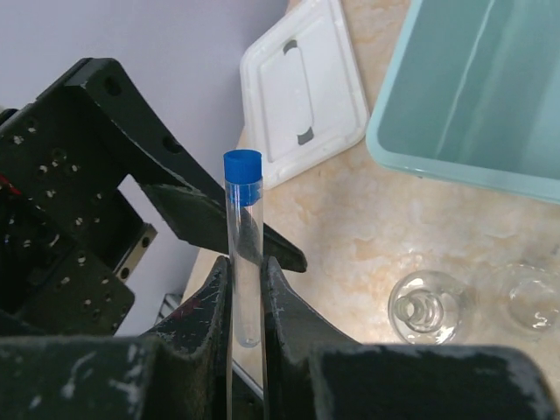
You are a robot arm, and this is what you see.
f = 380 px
the spot at pixel (121, 297) camera range - 18 centimetres.
distance camera to the spot at pixel (96, 329) - 17 centimetres.
camera depth of the spot at pixel (159, 132) - 16 centimetres.
camera proximity the spot at pixel (479, 210) vs the spot at pixel (296, 42) - The spot at pixel (479, 210).
the spot at pixel (515, 199) depth - 38 centimetres.
